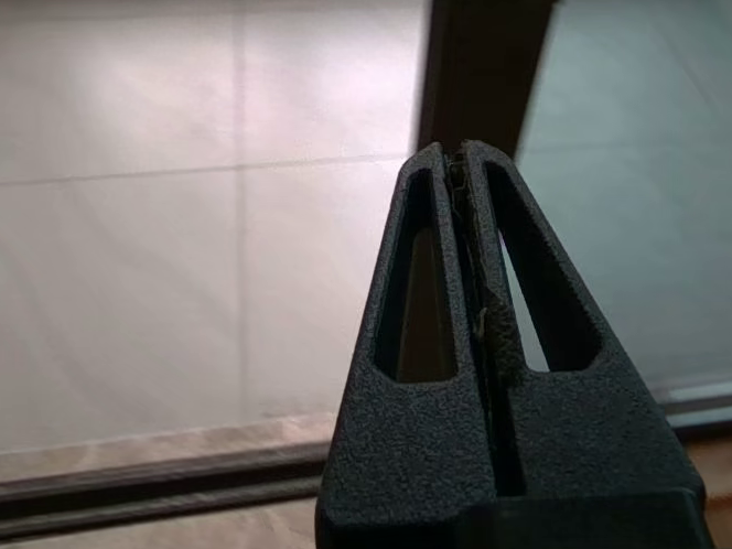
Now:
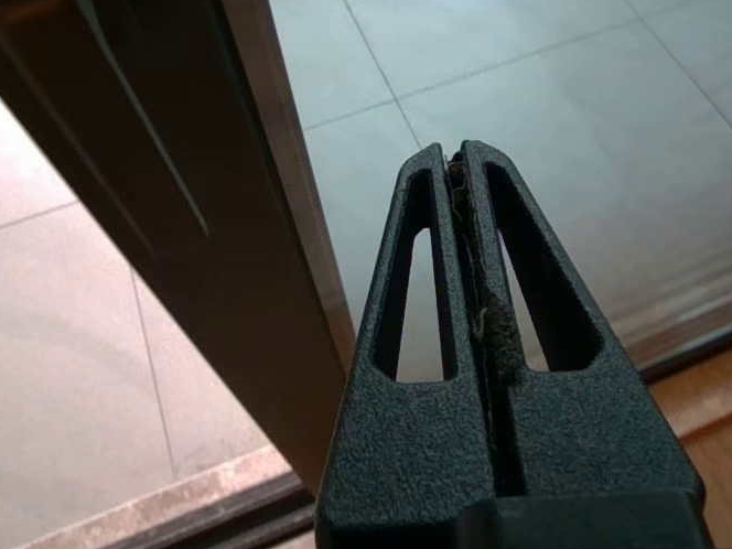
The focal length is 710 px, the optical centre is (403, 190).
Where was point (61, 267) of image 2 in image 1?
[181, 219]
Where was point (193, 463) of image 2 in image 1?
[262, 410]
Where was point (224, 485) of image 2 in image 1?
[286, 435]
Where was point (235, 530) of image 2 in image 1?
[289, 475]
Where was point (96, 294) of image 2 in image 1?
[206, 249]
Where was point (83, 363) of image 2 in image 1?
[182, 302]
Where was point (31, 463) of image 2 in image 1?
[119, 374]
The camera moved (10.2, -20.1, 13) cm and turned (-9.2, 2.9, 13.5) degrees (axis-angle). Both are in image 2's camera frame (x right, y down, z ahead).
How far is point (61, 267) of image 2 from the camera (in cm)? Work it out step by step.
Same point in image 1: (181, 219)
Lens distortion: small
With the camera's turn undone = (181, 219) rotated by (9.2, -2.9, -13.5) degrees = (141, 162)
Shift in y = 162 - 267 = -105 px
Pixels from centre = 162 - 190 = -28 px
Depth = (focal length × move down - pixels from centre × move ahead) / shift = (710 × (-20.1) - (-28) × 13) / (-105) = (-14271 - (-364)) / (-105) = -13907 / (-105) = 132.4 cm
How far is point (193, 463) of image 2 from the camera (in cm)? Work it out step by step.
Same point in image 1: (262, 410)
Lens distortion: small
With the camera's turn undone = (262, 410) rotated by (9.2, -2.9, -13.5) degrees = (272, 322)
Shift in y = 322 - 463 = -141 px
Pixels from centre = 322 - 190 = 132 px
Depth = (focal length × move down - pixels from centre × move ahead) / shift = (710 × (-20.1) - 132 × 13) / (-141) = (-14271 - 1716) / (-141) = -15987 / (-141) = 113.4 cm
